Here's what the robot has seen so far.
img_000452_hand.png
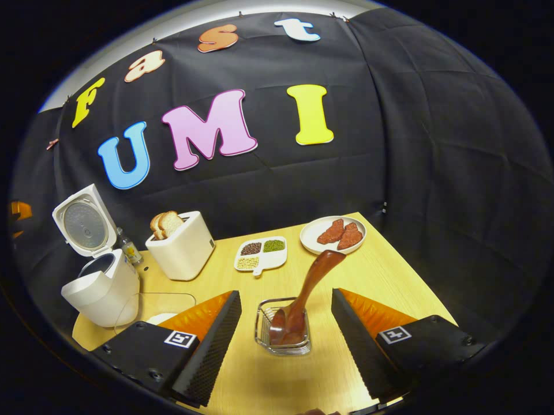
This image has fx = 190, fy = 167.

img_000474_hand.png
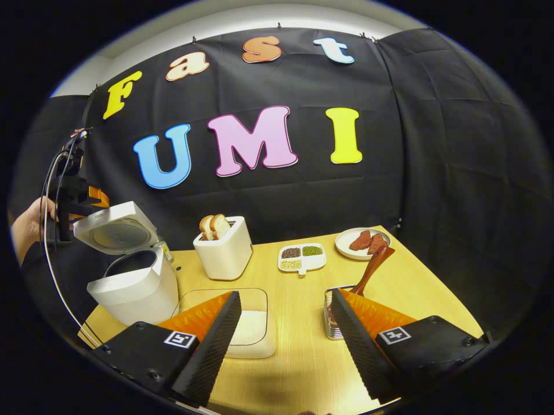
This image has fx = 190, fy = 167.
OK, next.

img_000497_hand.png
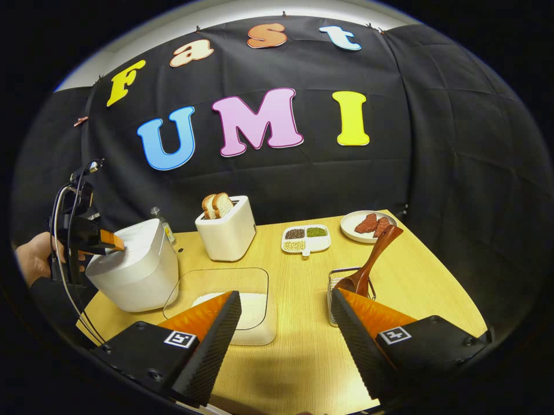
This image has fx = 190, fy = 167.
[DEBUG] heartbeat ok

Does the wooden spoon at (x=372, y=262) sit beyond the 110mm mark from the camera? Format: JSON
{"result": true}
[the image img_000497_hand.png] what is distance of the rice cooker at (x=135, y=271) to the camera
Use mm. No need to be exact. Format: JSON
{"result_mm": 296}
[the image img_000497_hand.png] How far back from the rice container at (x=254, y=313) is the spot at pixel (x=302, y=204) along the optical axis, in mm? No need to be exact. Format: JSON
{"result_mm": 507}
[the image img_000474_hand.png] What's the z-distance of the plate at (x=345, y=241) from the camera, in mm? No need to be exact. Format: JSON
{"result_mm": 649}
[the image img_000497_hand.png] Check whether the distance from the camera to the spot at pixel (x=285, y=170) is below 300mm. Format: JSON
{"result": false}
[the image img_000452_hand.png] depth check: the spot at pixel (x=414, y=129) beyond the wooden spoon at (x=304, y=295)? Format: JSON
{"result": true}
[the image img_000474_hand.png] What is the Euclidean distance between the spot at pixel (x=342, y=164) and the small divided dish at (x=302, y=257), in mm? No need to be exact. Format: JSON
{"result_mm": 507}
